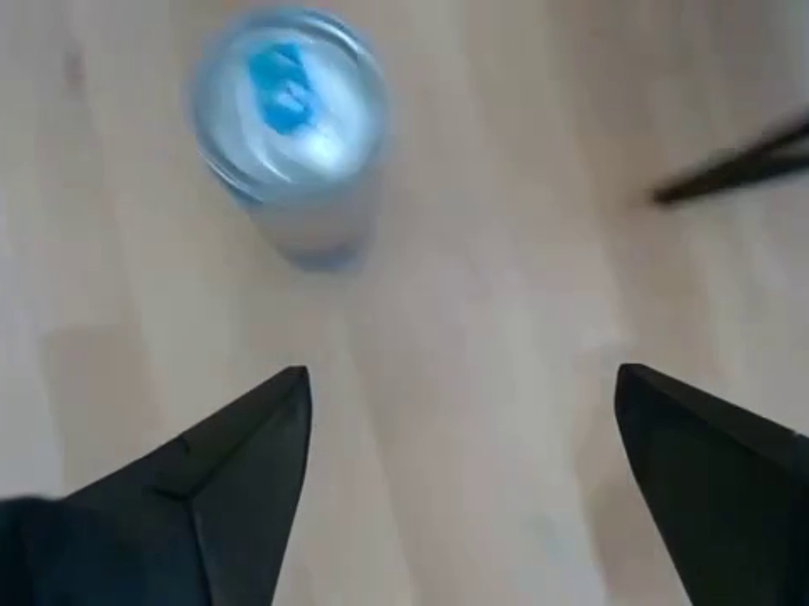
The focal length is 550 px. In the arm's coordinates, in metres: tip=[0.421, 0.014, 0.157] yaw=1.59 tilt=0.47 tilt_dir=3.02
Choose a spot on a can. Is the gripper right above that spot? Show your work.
Can: at (289, 103)
Where the gripper would land: (411, 375)
Error right in the picture ≈ -0.041 m
Error up in the picture ≈ 0.075 m
Picture right, in the arm's axes = (cos(yaw), sin(yaw)) = (cos(1.59), sin(1.59)) = (-0.019, 1.000)
Picture up, in the arm's axes = (-sin(yaw), cos(yaw)) = (-1.000, -0.019)
Move = error right × picture right + error up × picture up = -0.041 × (-0.019, 1.000) + 0.075 × (-1.000, -0.019) = (-0.074, -0.042) m
Goal = tip + move = (0.421, 0.014) + (-0.074, -0.042) = (0.347, -0.028) m
Length of the move = √((-0.074)² + (-0.042)²) = 0.085 m
Lined up (within 0.02 m)? 0.085 ≥ 0.02, so no
